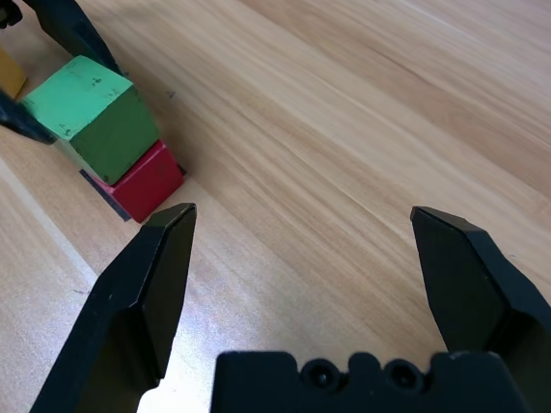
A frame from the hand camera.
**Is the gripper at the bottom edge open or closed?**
The gripper is open.

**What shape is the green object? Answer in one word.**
Cube

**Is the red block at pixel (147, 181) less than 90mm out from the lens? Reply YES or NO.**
NO

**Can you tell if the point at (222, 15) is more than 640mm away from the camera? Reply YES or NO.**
NO

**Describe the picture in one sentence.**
An open black gripper is over a light wooden surface, with a green block on top of a red one at the upper left, where other black gripper fingers and part of a yellow-orange object are also visible.

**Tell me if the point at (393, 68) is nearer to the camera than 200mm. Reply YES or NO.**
NO

